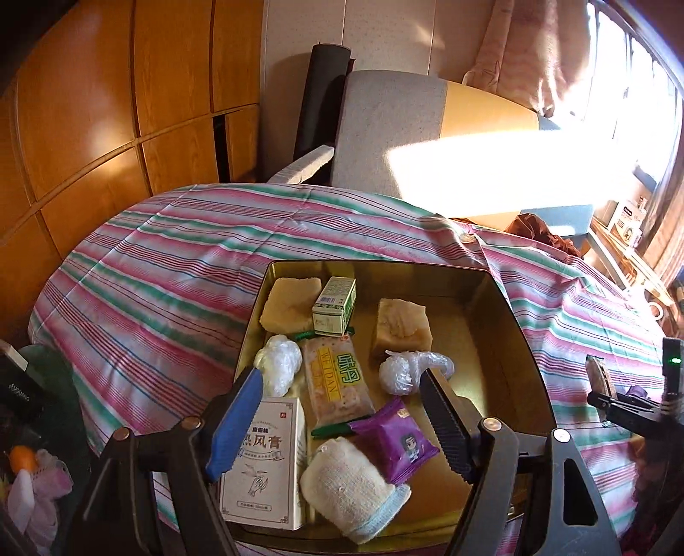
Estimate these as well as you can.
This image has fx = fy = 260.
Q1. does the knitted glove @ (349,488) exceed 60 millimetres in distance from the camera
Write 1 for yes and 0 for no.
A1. 1

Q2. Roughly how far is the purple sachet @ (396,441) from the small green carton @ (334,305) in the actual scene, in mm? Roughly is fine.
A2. About 137 millimetres.

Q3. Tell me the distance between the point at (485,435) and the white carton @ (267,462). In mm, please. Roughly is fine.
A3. About 138 millimetres.

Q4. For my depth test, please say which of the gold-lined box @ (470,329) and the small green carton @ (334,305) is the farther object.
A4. The gold-lined box.

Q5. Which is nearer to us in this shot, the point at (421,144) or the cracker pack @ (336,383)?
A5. The cracker pack @ (336,383).

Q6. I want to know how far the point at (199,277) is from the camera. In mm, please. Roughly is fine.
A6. About 340 millimetres.

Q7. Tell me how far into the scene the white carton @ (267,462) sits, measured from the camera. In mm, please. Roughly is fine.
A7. About 143 millimetres.

